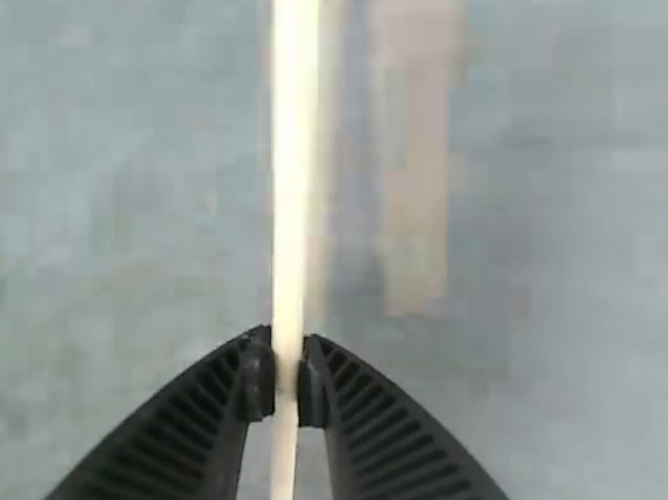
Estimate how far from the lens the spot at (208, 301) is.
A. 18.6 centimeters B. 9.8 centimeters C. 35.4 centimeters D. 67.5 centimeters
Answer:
A
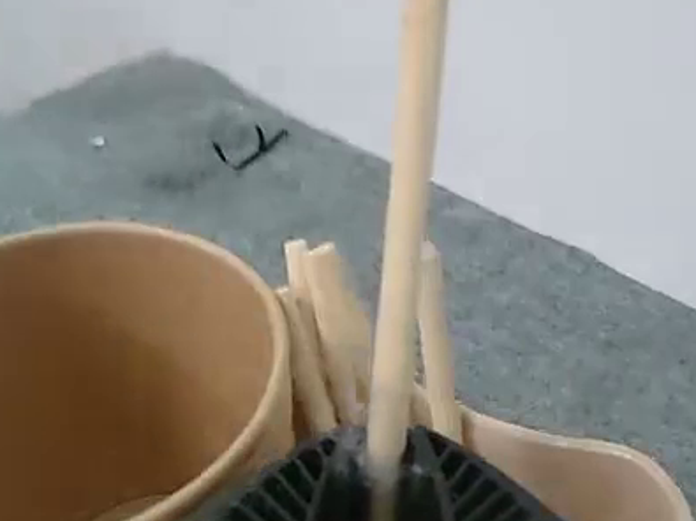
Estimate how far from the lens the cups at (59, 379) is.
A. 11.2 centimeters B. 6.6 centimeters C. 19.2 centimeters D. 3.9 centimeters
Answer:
C
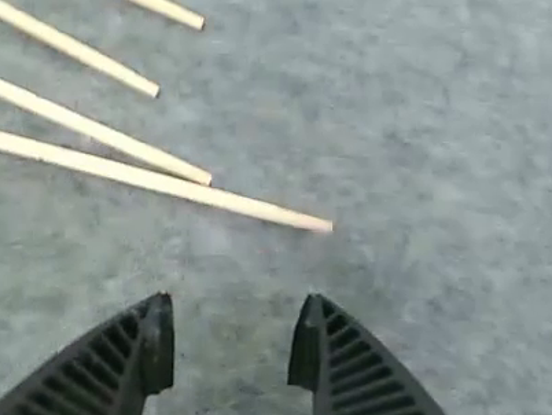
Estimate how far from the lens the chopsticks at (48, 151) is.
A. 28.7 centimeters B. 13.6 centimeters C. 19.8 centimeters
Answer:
C
